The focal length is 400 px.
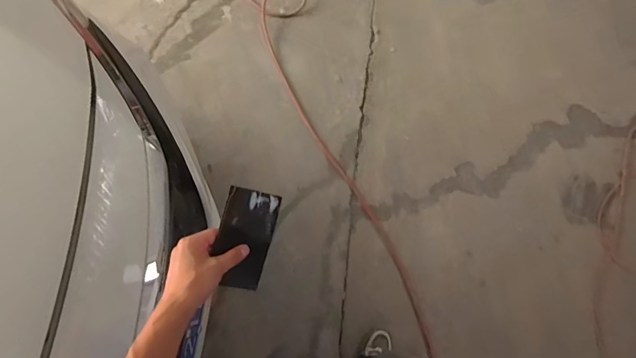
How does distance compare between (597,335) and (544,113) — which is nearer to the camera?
(597,335)

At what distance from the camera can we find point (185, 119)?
1596 millimetres

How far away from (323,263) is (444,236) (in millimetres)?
480

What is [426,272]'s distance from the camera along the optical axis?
58.72 inches

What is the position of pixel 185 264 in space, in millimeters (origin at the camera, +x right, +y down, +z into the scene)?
(-161, 104, 488)

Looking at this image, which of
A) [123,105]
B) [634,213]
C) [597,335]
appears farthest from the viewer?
[634,213]

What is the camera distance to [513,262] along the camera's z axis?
1532 mm

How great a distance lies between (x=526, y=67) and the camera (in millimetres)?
1660

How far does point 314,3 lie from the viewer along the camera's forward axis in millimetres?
1774

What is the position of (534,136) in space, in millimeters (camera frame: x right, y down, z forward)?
(888, -175, 1643)

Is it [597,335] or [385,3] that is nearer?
[597,335]

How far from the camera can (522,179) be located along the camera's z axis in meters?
1.608

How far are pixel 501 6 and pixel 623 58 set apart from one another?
0.603 meters

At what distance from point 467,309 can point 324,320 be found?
53.3 cm

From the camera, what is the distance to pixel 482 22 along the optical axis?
1.770m

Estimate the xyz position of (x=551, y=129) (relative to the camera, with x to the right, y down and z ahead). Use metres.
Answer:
(0.959, -0.204, 1.646)

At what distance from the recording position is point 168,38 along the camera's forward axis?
1.706 meters

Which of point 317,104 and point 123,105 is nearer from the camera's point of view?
point 123,105

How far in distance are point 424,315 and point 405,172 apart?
0.542m

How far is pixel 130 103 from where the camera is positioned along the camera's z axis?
2.789 feet

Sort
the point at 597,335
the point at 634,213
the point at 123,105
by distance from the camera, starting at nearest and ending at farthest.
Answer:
1. the point at 123,105
2. the point at 597,335
3. the point at 634,213

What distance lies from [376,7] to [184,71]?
0.883 meters

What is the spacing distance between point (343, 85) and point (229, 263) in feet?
4.235
